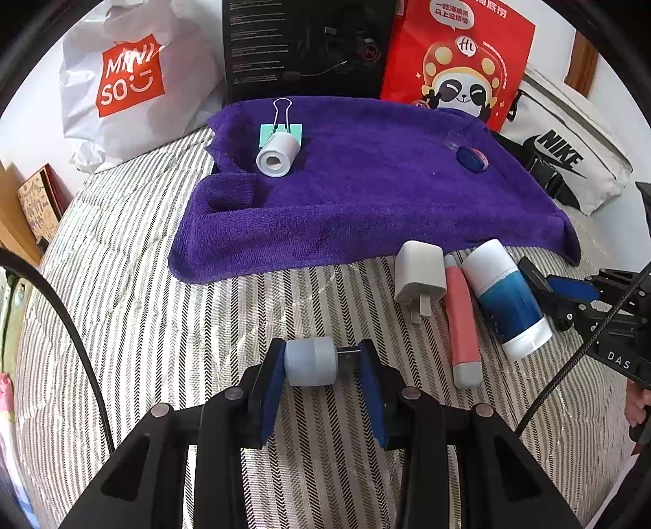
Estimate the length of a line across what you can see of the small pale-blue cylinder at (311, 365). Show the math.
Actual span: about 2.2 cm
Opposite edges: (309, 337), (313, 386)
Apparent span = sqrt((313 - 309)^2 + (386 - 337)^2) = 49 px
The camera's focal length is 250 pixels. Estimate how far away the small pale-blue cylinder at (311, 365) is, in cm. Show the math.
Distance from the camera = focal length * actual span / apparent span = 250 * 2.2 / 49 = 11.2 cm
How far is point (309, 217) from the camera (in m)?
0.127
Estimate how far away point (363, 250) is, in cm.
15.0
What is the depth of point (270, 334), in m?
0.130
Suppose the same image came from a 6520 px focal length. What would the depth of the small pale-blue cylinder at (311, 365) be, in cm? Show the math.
Distance from the camera = focal length * actual span / apparent span = 6520 * 2.2 / 49 = 292.7 cm
